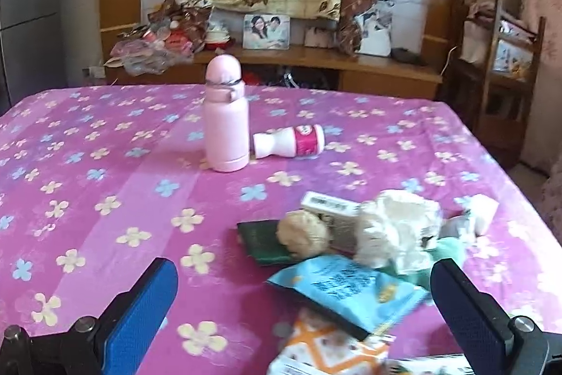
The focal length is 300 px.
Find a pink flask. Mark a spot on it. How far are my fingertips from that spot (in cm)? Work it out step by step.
Where the fingertips would meet: at (301, 253), depth ≈ 13.1 cm
Pink flask: at (225, 108), depth ≈ 38.5 cm
Ahead = object depth - fingertip depth = 38.5 - 13.1 = 25.4 cm
Right of the fingertips ≈ -10.2 cm
Down from the fingertips ≈ -12.5 cm
Straight-line distance = √(ahead² + right² + down²) = √(25.4² + (-10.2)² + (-12.5)²) = 30.1 cm
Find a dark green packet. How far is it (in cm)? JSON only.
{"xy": [258, 235], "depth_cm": 30.8}
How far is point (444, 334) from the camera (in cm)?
23.3
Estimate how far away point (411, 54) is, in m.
1.591
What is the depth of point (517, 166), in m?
1.462
